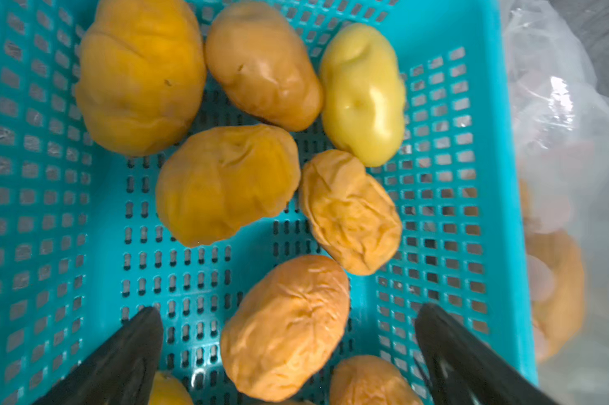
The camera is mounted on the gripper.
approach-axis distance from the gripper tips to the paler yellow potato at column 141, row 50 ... 3.3 inches
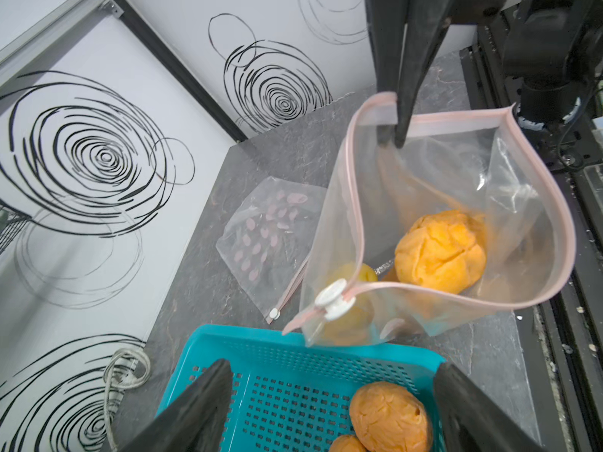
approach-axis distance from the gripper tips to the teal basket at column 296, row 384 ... 6.5 inches
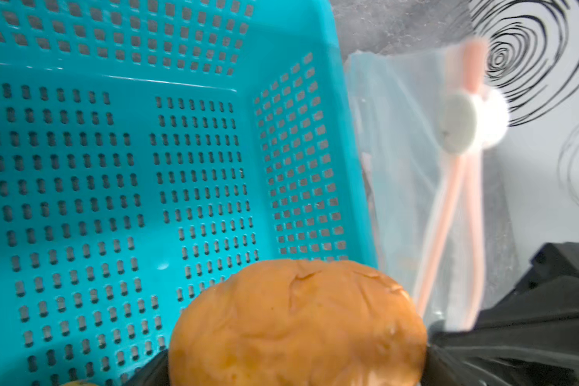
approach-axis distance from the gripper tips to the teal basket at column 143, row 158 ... 5.7 inches
